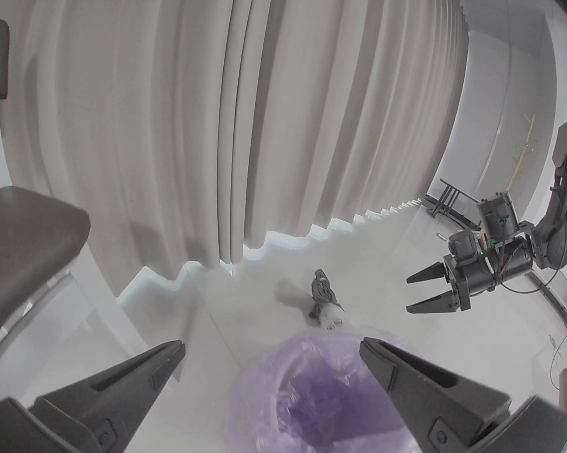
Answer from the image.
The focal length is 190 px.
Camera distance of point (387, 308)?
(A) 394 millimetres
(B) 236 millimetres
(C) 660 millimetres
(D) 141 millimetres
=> (C)
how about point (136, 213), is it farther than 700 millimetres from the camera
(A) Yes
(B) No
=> (B)
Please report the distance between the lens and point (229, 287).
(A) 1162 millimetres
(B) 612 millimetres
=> (B)
